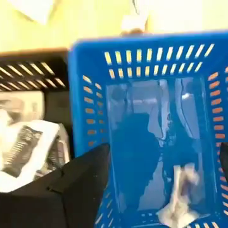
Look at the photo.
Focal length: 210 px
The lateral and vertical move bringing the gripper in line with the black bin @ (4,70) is 4.0 inches left and 1.5 inches up.
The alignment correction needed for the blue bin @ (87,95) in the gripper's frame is 1.9 inches left and 0.9 inches up.
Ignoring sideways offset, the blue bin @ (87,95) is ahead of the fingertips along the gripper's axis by 1.2 inches.
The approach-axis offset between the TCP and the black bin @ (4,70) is 1.4 inches.
